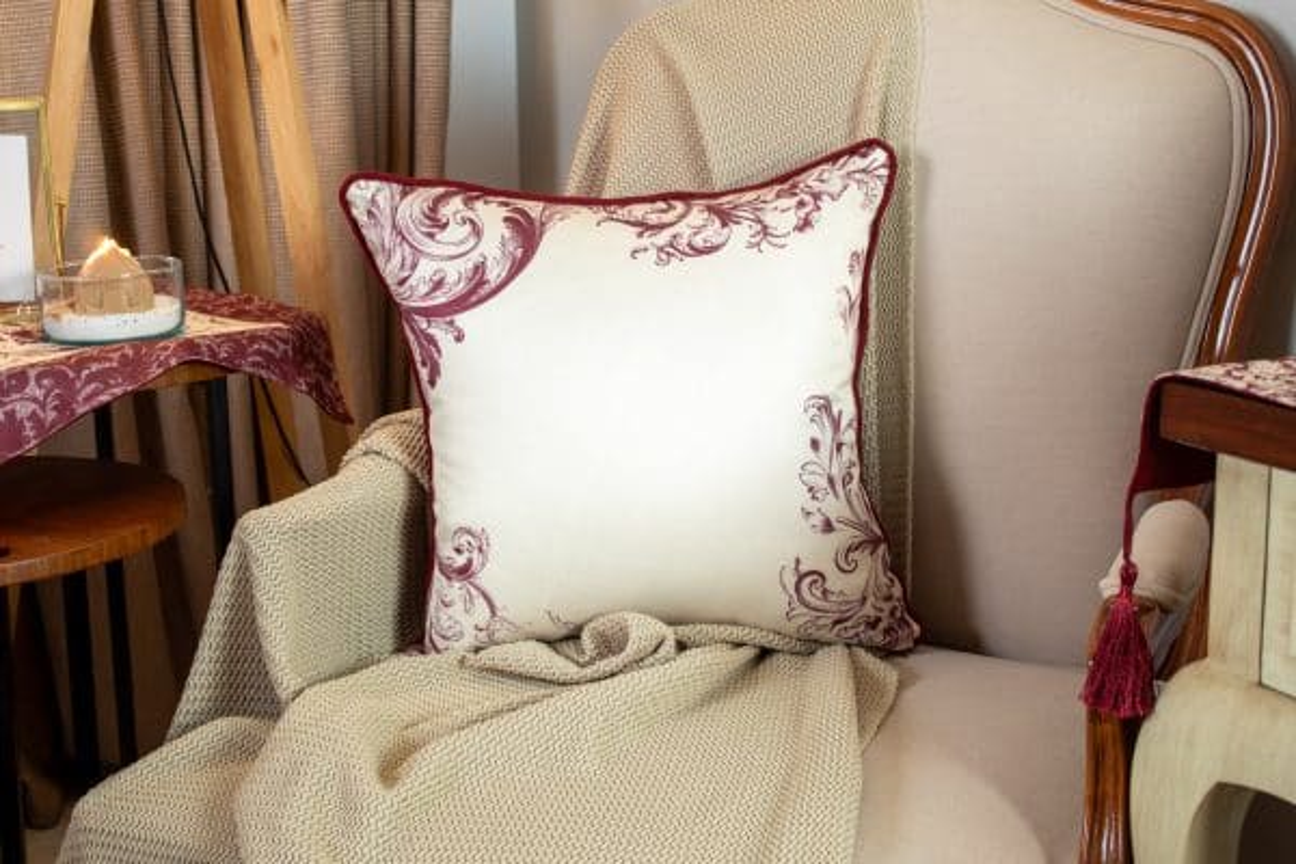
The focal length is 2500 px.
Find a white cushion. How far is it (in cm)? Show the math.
Pixel: (642, 402)
Edge pixels: (344, 199), (914, 627)
Span in pixels = √((914 − 344)² + (627 − 199)²) = 713 px
Actual span ≈ 60.4 cm
Distance from the camera = focal length × actual span ÷ span in pixels = 2500 × 60.4 ÷ 713 = 211.8 cm
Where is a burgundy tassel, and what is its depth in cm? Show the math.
Pixel: (1122, 659)
Edge pixels: (1117, 716), (1128, 560)
Span in pixels = √((1128 − 1117)² + (716 − 560)²) = 156 px
Actual span ≈ 11.1 cm
Distance from the camera = focal length × actual span ÷ span in pixels = 2500 × 11.1 ÷ 156 = 177.9 cm
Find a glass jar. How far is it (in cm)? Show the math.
Pixel: (113, 303)
Edge pixels: (42, 309), (182, 294)
Span in pixels = √((182 − 42)² + (309 − 294)²) = 141 px
Actual span ≈ 13.0 cm
Distance from the camera = focal length × actual span ÷ span in pixels = 2500 × 13.0 ÷ 141 = 230.5 cm
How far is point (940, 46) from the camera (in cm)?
226.4
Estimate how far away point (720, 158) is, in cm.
233.1
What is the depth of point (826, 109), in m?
2.304
